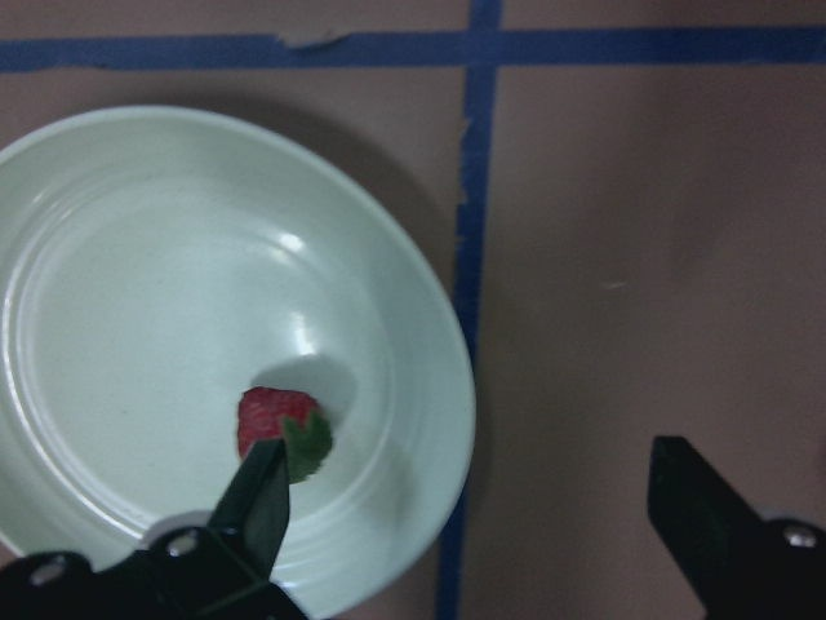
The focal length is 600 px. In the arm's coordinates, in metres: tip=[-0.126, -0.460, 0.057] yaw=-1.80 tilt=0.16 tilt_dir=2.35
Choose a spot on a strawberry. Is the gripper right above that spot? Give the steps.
Strawberry: pixel (271, 413)
Spot straight below the gripper: (471, 381)
Offset right in the image ~ -0.066 m
Offset up in the image ~ -0.008 m
Image right, in the arm's axes = (cos(yaw), sin(yaw)) = (cos(-1.80), sin(-1.80)) = (-0.227, -0.974)
Image up, in the arm's axes = (-sin(yaw), cos(yaw)) = (0.974, -0.227)
Move = offset right * image right + offset up * image up = -0.066 * (-0.227, -0.974) + (-0.008) * (0.974, -0.227) = (0.007, 0.066) m
New position = tip + move = (-0.126, -0.460) + (0.007, 0.066) = (-0.119, -0.394) m
Length of the move = sqrt(0.007**2 + 0.066**2) = 0.066 m
Lined up (within 0.02 m)? 0.066 >= 0.02, so no
